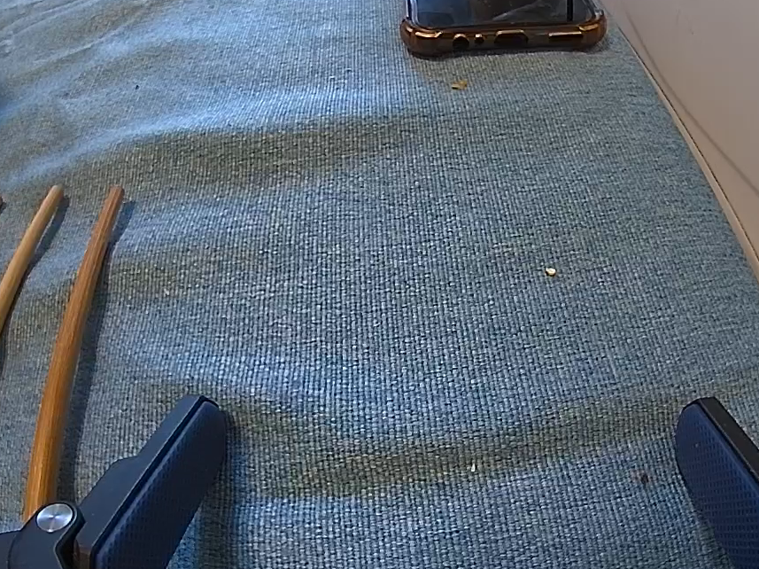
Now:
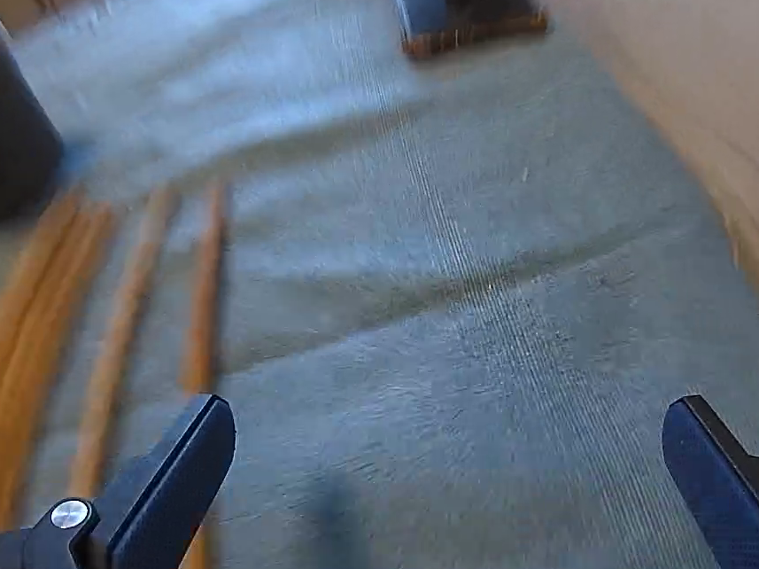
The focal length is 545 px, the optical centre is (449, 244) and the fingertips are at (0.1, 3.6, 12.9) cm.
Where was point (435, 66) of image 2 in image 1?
[442, 68]
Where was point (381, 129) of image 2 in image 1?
[350, 153]
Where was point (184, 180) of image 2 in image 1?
[77, 176]
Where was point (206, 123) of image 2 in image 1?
[129, 99]
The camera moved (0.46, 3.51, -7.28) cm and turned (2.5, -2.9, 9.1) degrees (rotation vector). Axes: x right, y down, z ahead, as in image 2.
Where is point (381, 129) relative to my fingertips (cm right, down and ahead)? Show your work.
In image 1: (350, 153)
Lens distortion: small
Corrected for the turn = (350, 153) rotated by (-2.5, 2.9, -9.1) degrees = (368, 192)
Disparity in y = 192 - 129 = 63 px
Pixels from centre = 192 - 244 = -52 px
Depth = (focal length · move down - pixels from centre · move ahead) / disparity = (545 · 3.51 - (-52) · (-7.28)) / 63 = (1912.95 - 378.56) / 63 = 1534.39 / 63 = 24.4 cm
Right of the camera = (x - centre x) · depth / focal length = (381 - 449) · 24.4 / 545 = -3.0 cm
Down from the camera = (y - centre y) · depth / focal length = (129 - 244) · 24.4 / 545 = -5.1 cm
From the fingertips = (right, down, depth) - fingertips = (-3.0, -5.1, 24.4) - (0.1, 3.6, 12.9) = (-3.1, -8.7, 11.5) cm
Would the fingertips close on that exact spot? no
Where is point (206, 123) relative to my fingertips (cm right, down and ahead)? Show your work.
In image 1: (129, 99)
Lens distortion: too large to triangulate
Depth by eye ≈ 26.4 cm
Right of the camera ≈ -12.9 cm
Down from the camera ≈ -6.4 cm
From the fingertips = (right, down, depth) - fingertips = (-12.9, -6.4, 26.4) - (0.1, 3.6, 12.9) = (-13.0, -10.0, 13.5) cm
Would the fingertips close on that exact spot? no
